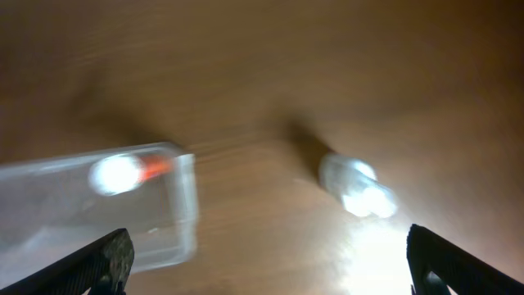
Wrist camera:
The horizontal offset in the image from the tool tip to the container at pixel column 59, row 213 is 28.6 cm to the left.
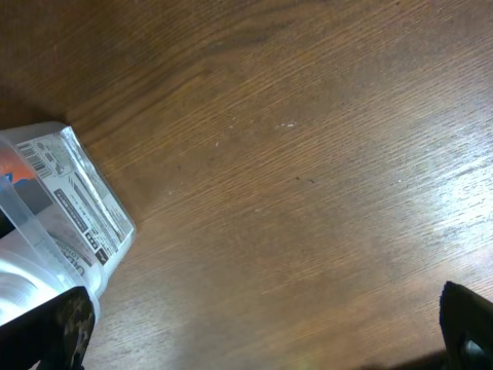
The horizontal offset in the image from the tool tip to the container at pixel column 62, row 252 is 10.8 cm to the left.
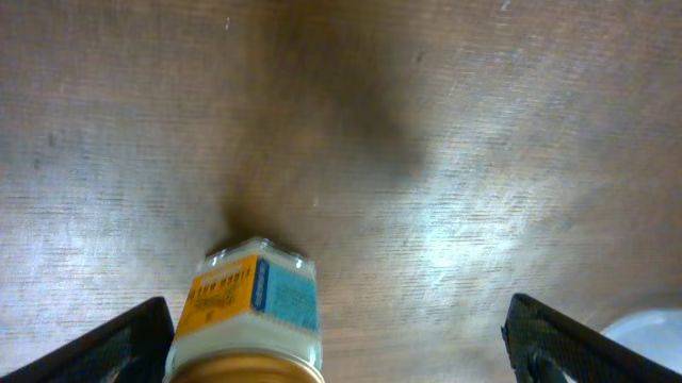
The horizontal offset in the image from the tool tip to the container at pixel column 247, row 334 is 2.3 cm to the left.
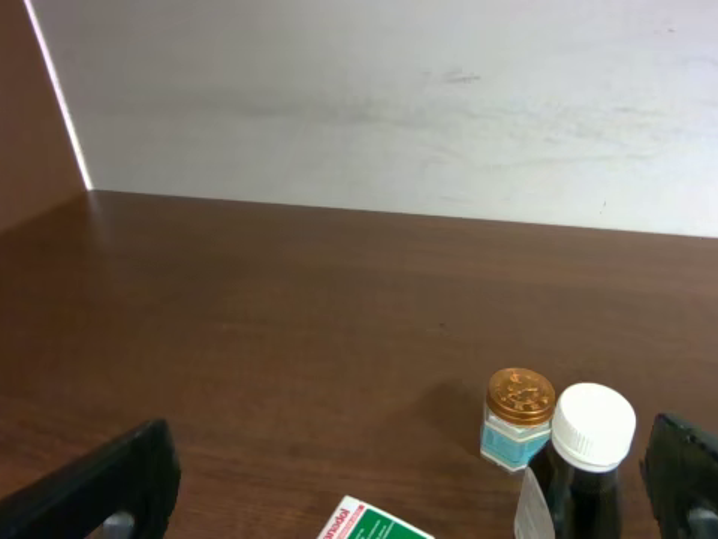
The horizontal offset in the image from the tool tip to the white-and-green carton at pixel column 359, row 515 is 2.7 cm to the left.
